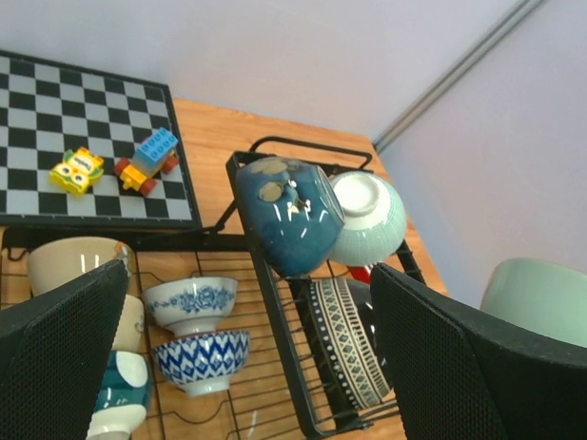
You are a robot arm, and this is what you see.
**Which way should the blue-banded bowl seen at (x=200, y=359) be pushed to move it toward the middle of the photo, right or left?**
right

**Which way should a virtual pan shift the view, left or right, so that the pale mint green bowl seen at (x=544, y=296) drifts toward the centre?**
right

